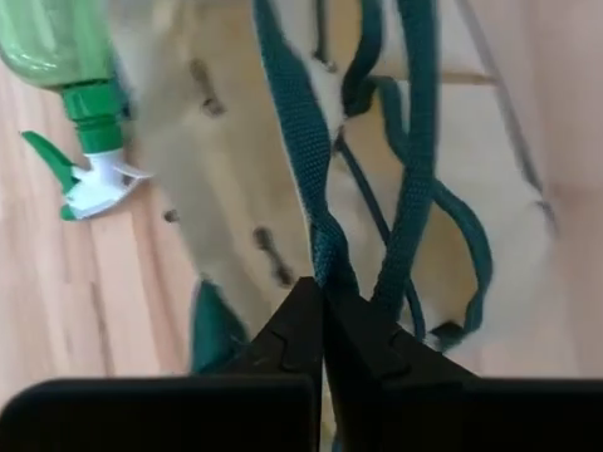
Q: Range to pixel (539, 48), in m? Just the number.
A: 0.224
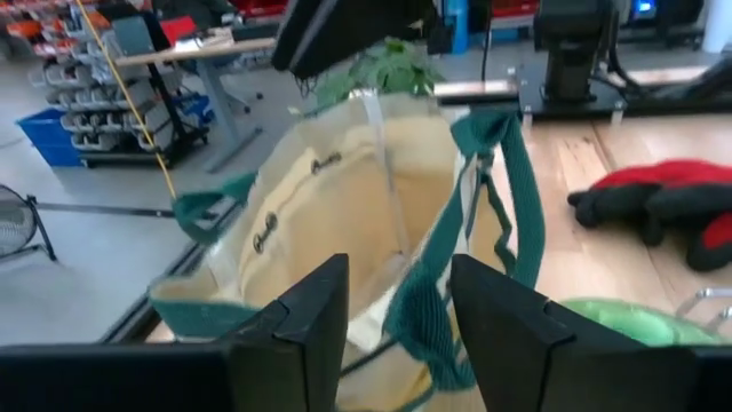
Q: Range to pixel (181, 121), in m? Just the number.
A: 2.738
